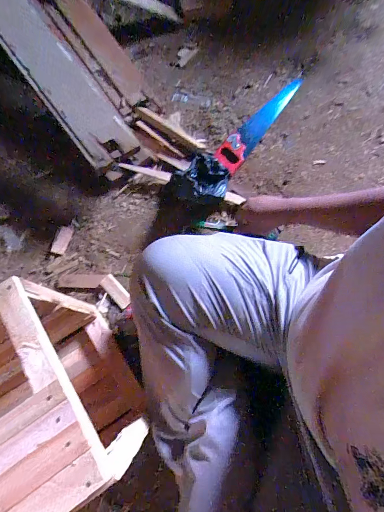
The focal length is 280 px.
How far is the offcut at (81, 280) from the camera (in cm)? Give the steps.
Endpoints: (58, 280), (101, 280)
True size ≈ 11.8 cm
Size in the image = 101 − 58 = 43 px
Depth = focal length × true size / size in the image = 280 × 11.8 / 43 = 76.8 cm
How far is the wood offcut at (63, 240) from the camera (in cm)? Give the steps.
Endpoints: (69, 225), (58, 255)
True size ≈ 9.2 cm
Size in the image = √((69 − 58)² + (255 − 225)²) = 32 px
Depth = focal length × true size / size in the image = 280 × 9.2 / 32 = 80.5 cm
